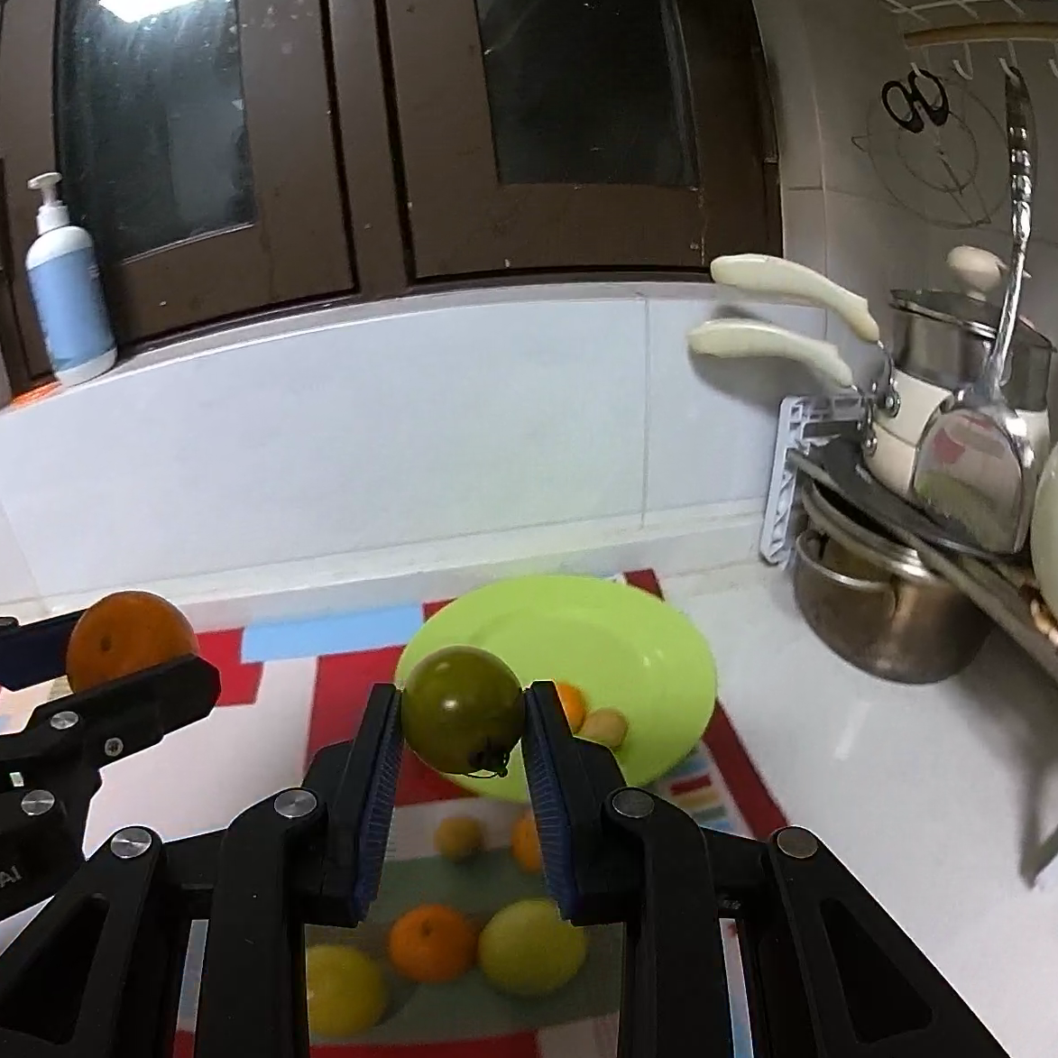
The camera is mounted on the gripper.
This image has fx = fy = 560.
Not the length, the width: how wide is the brownish-green fruit at (461, 715) in mm? Tell me briefly. -> It's about 25 millimetres across.
Give me the range from the camera to the steel pot at (867, 593). [mm] Tell me briefly. -> Estimated at 320 millimetres.
Which one is deeper in the image, the green plate at (631, 650) or the brownish-green fruit at (461, 715)? Tell me briefly. -> Farther: the green plate
